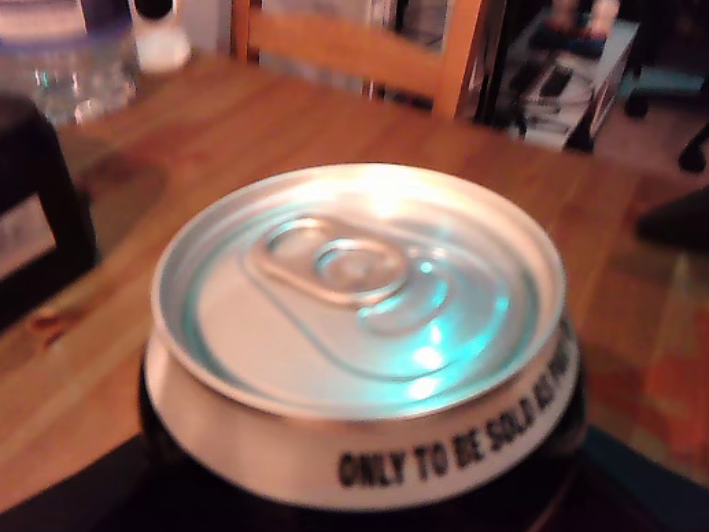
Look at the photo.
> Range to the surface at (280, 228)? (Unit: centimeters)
10 cm.
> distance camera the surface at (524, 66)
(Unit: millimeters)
1581 mm.
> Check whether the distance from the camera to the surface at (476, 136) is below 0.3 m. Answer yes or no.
No.
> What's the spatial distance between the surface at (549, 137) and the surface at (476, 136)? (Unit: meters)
0.78 m.
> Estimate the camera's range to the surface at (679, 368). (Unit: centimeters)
39 cm.
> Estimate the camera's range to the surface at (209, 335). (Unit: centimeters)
8 cm.
